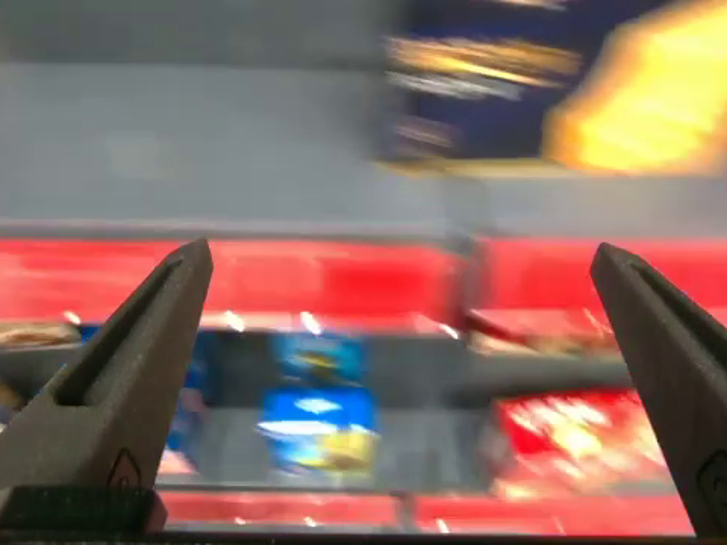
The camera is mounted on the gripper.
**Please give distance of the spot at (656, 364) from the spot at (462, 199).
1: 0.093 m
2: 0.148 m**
2

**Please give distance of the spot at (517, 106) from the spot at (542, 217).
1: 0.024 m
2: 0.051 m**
2

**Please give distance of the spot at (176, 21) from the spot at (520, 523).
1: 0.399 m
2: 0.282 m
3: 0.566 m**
3

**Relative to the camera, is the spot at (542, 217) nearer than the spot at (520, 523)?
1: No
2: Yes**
2

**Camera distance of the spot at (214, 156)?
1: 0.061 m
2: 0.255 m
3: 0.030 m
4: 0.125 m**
2

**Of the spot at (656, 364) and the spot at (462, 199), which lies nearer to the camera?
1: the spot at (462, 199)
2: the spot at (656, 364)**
2

